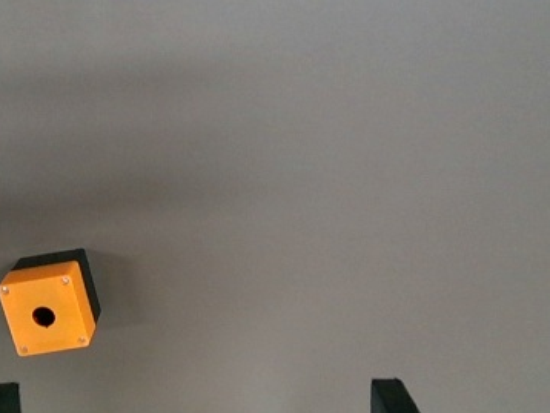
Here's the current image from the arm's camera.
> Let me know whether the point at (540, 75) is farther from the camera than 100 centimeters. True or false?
false
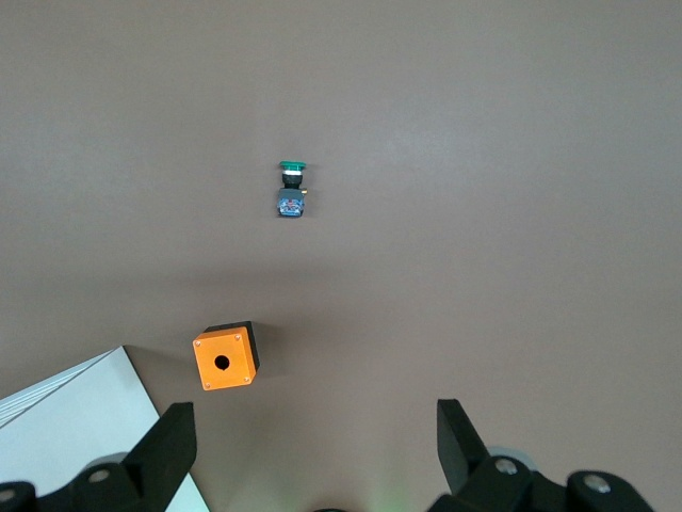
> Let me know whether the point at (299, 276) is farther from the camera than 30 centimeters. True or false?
true
